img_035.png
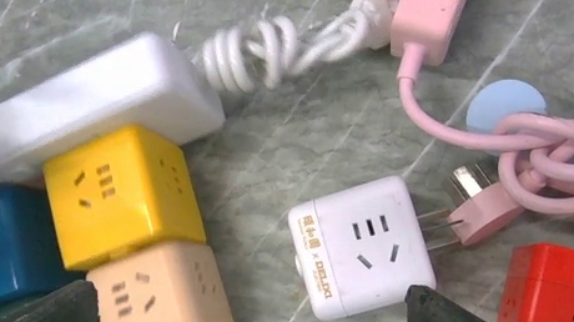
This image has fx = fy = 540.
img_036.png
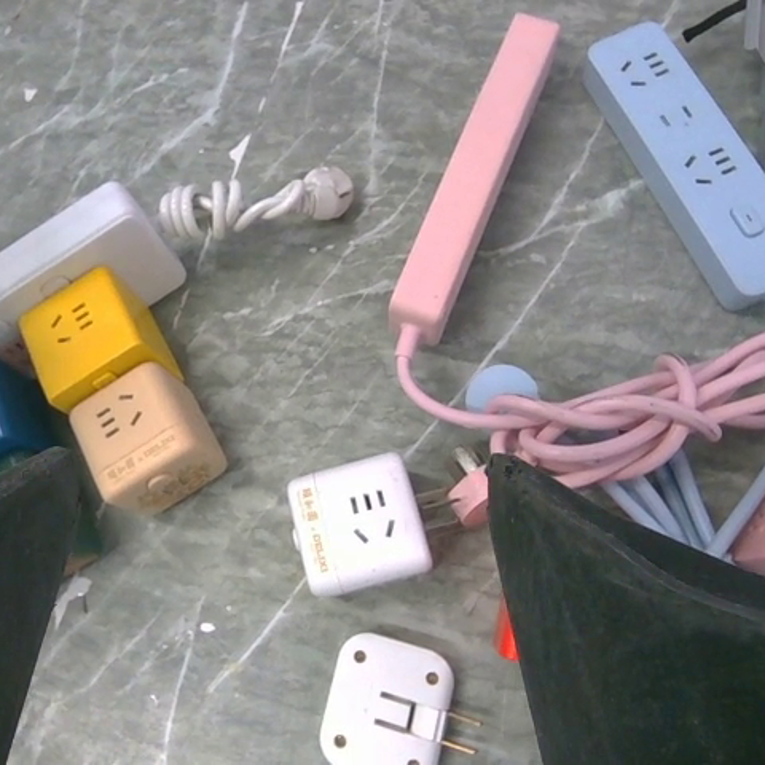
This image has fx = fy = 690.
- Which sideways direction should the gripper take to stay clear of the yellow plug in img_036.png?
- right
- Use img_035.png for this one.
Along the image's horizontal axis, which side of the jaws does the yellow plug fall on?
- left
